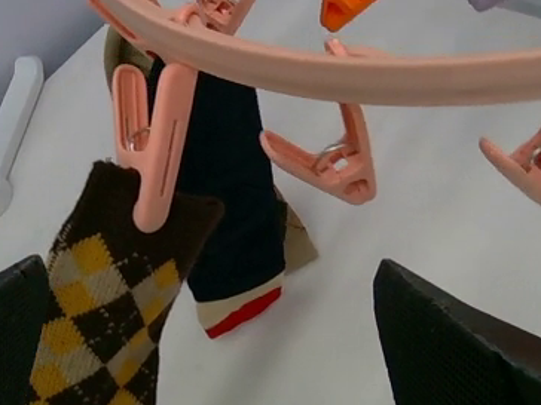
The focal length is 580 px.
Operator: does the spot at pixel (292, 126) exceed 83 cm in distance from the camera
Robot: No.
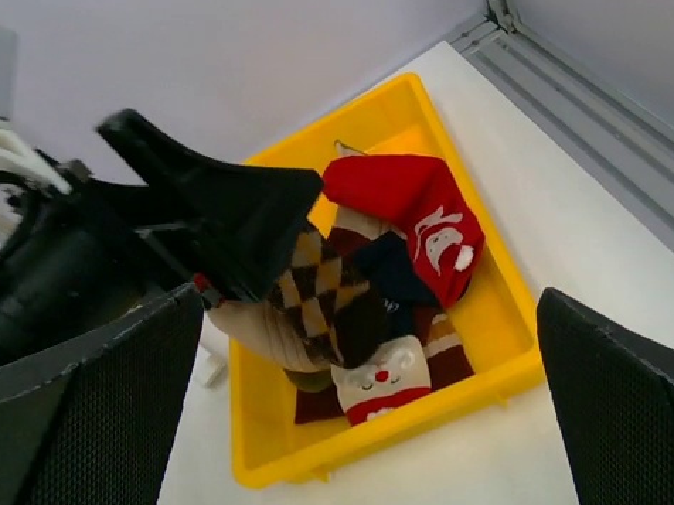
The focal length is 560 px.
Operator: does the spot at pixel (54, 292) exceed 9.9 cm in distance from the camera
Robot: Yes.
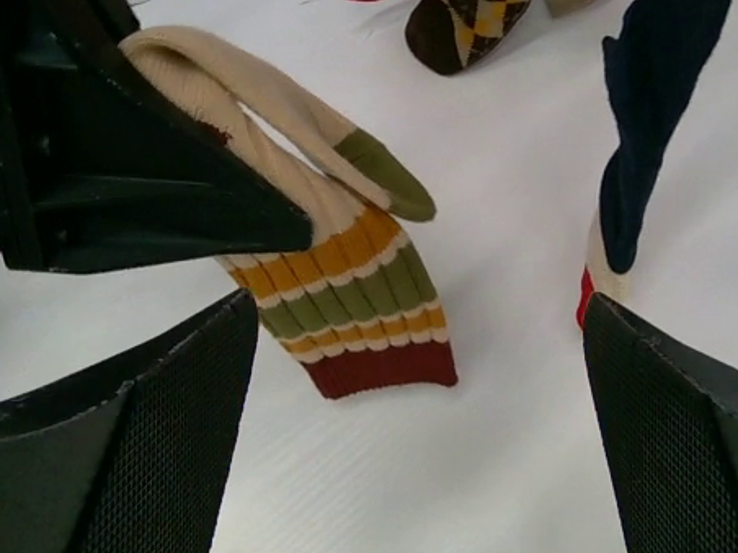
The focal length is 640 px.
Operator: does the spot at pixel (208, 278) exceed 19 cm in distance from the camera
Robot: Yes.
